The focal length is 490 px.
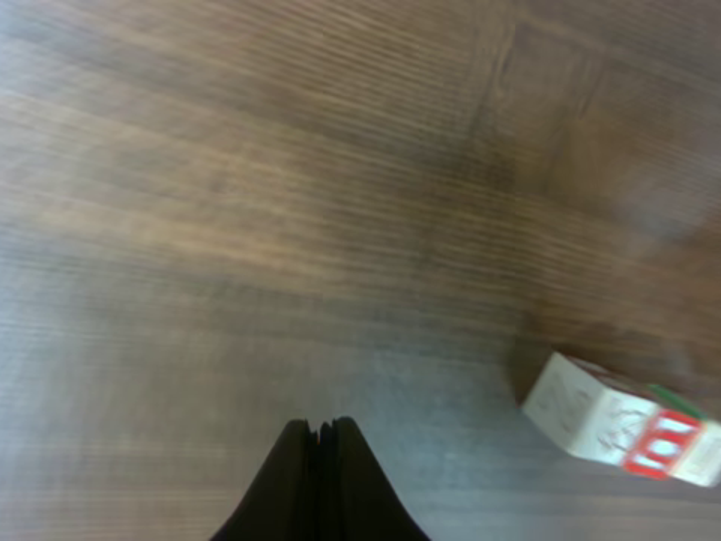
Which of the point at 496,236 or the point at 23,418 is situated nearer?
the point at 23,418

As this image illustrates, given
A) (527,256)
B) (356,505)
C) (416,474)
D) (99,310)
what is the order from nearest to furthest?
(356,505) < (99,310) < (527,256) < (416,474)

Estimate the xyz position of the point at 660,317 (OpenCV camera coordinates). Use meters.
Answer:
(0.131, 0.021, 0.223)

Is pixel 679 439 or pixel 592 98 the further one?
pixel 679 439

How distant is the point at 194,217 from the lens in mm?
142

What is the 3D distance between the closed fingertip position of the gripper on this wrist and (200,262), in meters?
0.076

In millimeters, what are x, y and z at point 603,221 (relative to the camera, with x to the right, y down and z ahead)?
(93, -19, 194)

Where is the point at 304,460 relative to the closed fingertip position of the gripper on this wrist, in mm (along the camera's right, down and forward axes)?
(0, -5, -21)

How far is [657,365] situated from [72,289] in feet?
0.803

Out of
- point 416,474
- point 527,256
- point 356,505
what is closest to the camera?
point 356,505

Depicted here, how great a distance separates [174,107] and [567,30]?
126 millimetres

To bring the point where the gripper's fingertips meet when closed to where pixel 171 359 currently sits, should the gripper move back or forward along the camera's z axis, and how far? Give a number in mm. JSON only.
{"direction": "forward", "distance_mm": 60}

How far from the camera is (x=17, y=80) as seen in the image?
11.6cm

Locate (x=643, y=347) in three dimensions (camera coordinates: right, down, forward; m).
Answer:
(0.126, 0.035, 0.226)

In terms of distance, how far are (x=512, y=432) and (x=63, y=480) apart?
178 mm

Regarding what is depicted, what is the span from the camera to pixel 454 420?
0.672ft

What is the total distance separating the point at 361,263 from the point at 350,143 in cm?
4.0

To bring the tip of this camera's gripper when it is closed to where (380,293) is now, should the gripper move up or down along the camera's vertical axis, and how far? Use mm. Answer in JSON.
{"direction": "up", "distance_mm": 26}

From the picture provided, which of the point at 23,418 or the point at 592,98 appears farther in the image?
the point at 592,98

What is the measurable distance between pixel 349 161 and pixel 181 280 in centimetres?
6.4

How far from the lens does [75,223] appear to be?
0.432 ft

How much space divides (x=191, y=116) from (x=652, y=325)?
20.9cm

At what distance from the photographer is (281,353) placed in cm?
16.8

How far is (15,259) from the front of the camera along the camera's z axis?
0.129 m

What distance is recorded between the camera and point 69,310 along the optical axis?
0.139 meters

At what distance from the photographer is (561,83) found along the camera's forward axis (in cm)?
16.8

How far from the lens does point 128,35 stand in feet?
0.397
